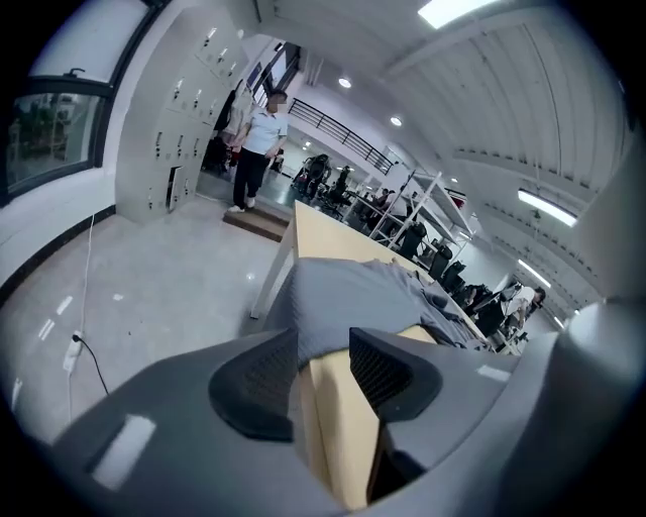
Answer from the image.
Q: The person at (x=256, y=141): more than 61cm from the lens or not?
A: Yep.
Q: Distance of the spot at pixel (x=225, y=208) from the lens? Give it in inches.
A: Depth: 74.1in.
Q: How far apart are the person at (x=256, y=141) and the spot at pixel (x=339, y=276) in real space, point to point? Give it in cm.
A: Approximately 195.1cm.
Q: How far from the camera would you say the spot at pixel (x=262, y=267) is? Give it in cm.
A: That's 134.0cm.
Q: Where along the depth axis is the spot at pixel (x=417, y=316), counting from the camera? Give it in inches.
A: I'd estimate 10.0in.
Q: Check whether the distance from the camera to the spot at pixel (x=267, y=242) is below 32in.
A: Nope.
